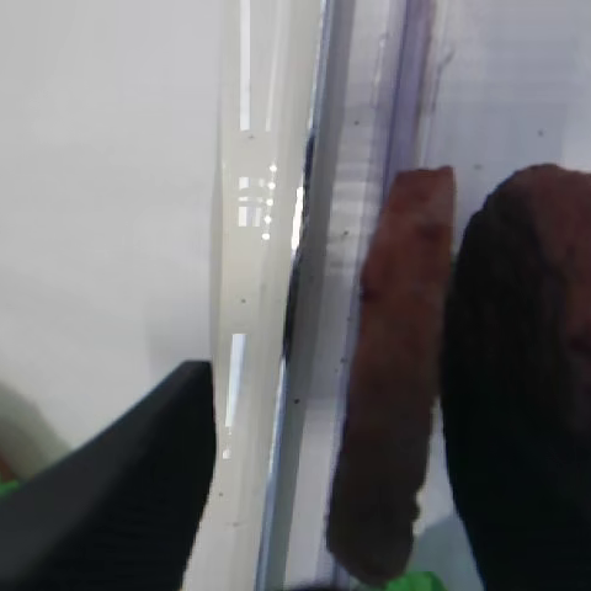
- pre-approach fingertip alignment for the outer patty at <552, 334> (centimetres; positive means right and up): [+3.6, +2.3]
- the outer patty at <552, 334> distance from viewpoint (centimetres): 10.0
